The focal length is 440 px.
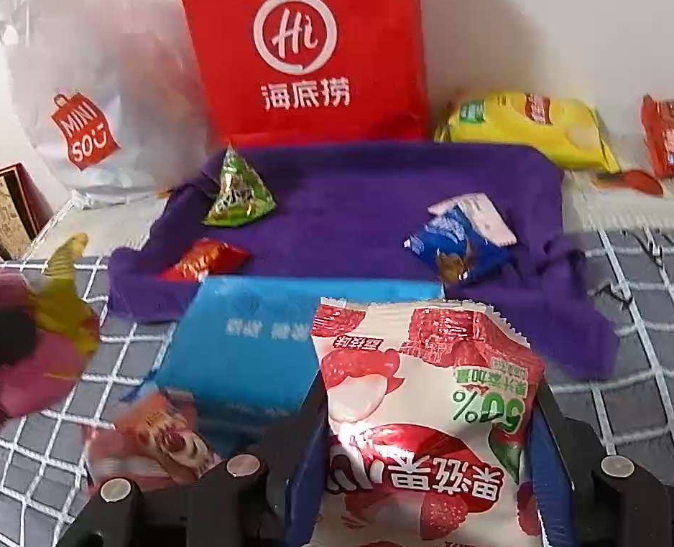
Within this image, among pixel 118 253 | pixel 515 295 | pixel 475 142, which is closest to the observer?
pixel 515 295

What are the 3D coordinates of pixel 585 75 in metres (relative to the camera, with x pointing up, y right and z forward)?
(0.236, 0.280, 0.422)

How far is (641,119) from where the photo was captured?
0.41 metres

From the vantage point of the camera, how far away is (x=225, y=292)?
264 mm

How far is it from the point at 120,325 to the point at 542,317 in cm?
32.6

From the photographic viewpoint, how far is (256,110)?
44.2cm

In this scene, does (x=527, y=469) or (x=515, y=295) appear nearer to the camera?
(x=527, y=469)

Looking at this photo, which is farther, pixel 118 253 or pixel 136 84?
pixel 136 84

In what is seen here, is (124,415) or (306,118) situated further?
(306,118)

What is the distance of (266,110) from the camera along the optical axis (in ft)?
1.44

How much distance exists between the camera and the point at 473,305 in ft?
0.34

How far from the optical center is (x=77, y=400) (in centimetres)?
29.8

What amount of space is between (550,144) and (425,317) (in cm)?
36.5

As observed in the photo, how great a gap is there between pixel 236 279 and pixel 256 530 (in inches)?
8.39

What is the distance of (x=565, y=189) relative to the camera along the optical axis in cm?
37.6

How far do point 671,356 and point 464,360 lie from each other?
22.6 centimetres

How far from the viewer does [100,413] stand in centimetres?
28.5

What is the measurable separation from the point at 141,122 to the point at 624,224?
496 mm

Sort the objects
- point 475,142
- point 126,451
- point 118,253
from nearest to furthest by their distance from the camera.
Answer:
point 126,451, point 118,253, point 475,142

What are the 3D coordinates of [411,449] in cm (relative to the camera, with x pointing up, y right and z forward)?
(-3.7, 1.5, 8.8)

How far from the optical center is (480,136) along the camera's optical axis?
15.91 inches

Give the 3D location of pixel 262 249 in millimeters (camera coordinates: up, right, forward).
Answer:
(20, -65, 381)
